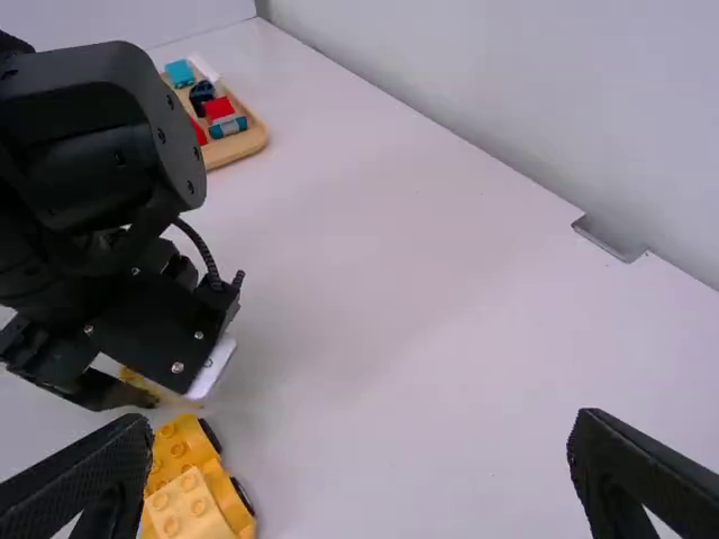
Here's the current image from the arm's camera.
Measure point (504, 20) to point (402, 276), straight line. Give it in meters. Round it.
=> 0.29 m
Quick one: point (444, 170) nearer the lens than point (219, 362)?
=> no
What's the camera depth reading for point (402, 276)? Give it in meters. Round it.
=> 0.40 m
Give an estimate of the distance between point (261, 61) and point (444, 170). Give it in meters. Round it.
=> 0.40 m
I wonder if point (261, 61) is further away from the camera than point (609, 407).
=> yes
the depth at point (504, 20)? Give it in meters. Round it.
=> 0.44 m
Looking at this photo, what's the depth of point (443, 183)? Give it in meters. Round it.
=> 0.48 m
